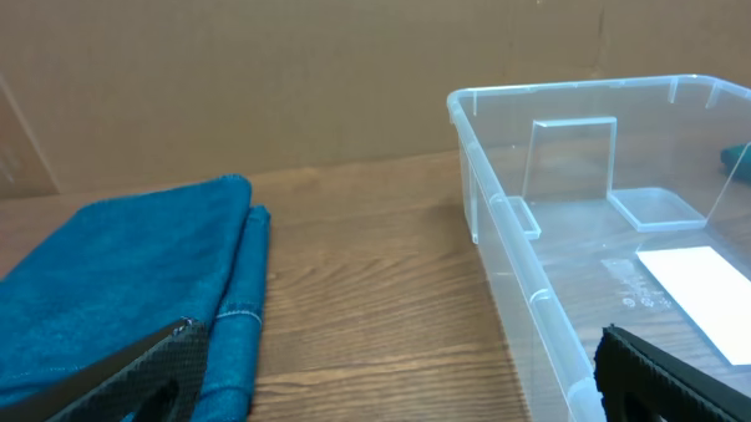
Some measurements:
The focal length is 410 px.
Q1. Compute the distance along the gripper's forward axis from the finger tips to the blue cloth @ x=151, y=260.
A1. 21.4 cm

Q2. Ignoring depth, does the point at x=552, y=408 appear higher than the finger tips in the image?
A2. no

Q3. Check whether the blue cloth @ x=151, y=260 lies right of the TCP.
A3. no

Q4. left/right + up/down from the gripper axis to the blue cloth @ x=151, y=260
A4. left by 21.3 cm and down by 12.7 cm

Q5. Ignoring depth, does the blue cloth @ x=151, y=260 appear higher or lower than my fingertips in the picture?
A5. higher

